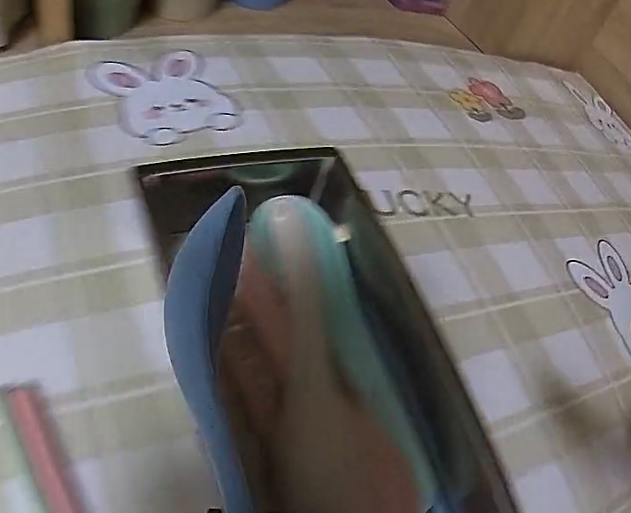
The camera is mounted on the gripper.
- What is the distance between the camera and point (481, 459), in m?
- Maybe 0.178 metres.
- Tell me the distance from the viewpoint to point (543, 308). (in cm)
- Close to 29.2 centimetres.
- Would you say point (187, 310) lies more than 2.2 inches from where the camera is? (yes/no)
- yes
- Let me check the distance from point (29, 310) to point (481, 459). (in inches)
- Somewhere around 7.4 inches.
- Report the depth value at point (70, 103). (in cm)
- I'd say 29.3 centimetres.
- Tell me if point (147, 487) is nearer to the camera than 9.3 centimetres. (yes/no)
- no
